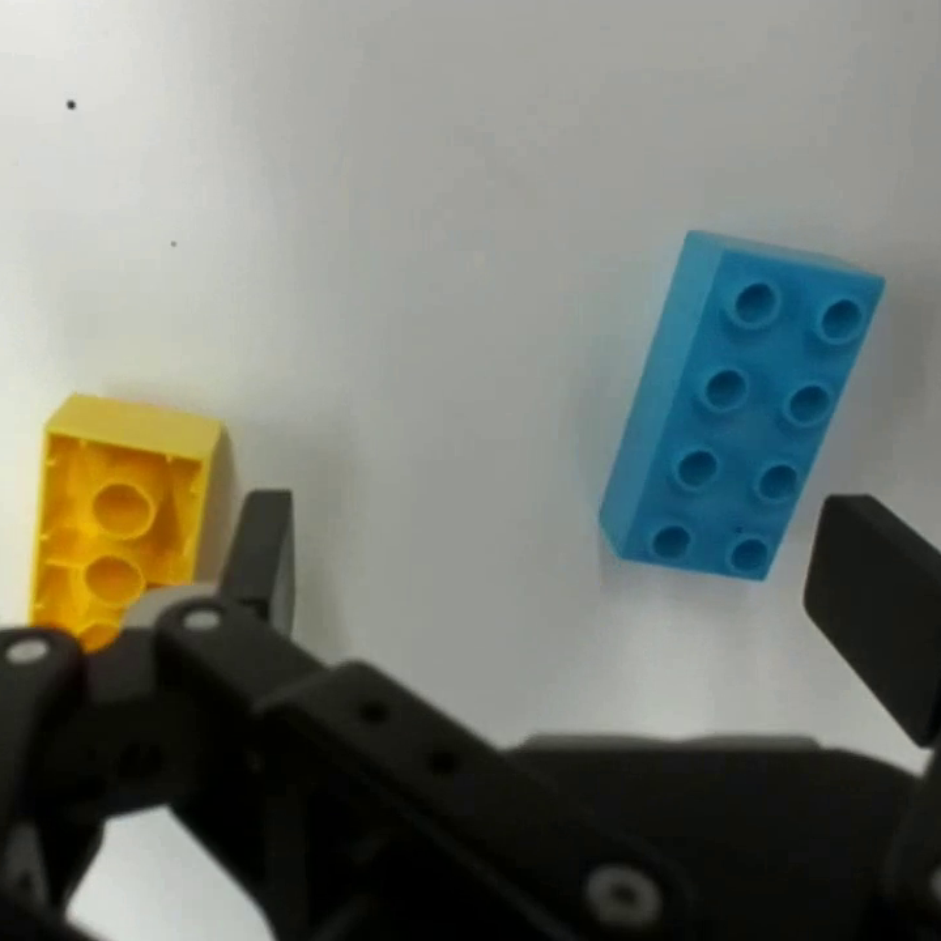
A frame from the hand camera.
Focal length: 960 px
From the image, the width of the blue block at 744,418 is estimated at 1.4 in.
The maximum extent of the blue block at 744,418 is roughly 2.4 in.
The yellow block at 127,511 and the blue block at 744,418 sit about 4.7 in from each other.
